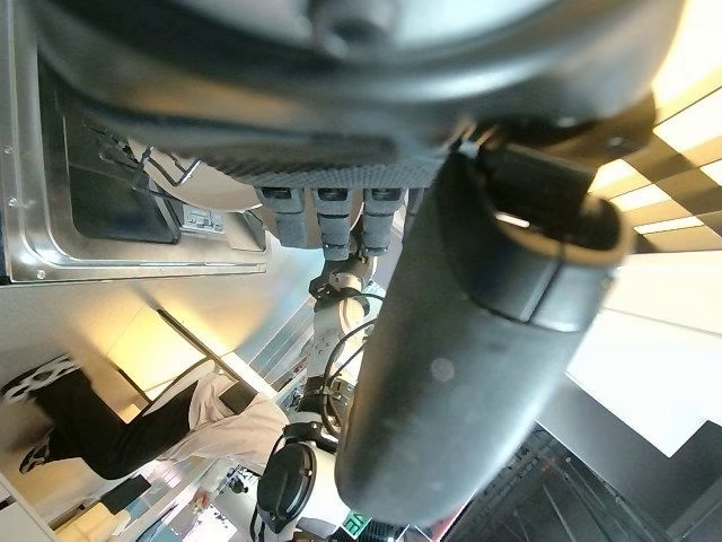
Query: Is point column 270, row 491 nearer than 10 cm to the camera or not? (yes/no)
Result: no
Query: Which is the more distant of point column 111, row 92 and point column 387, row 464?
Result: point column 387, row 464
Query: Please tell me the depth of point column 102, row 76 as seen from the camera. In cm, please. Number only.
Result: 4.9
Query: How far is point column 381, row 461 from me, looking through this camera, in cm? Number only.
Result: 7.1
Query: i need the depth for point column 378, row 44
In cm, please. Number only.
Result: 4.4
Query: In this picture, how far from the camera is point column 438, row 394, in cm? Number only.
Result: 5.8
